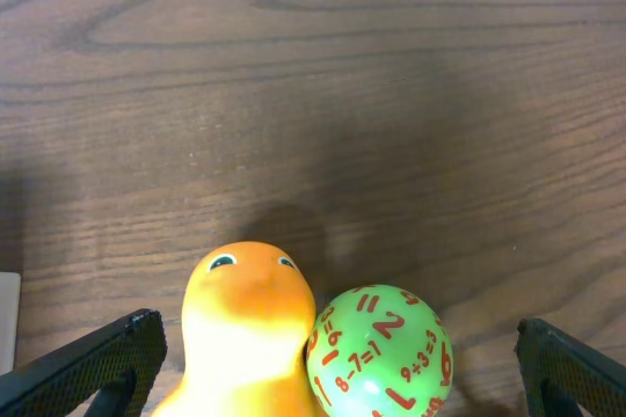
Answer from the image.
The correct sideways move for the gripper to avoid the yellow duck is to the right.
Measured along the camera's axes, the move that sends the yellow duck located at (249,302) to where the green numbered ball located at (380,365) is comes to 2 inches right, 1 inch down and 0 inches back.
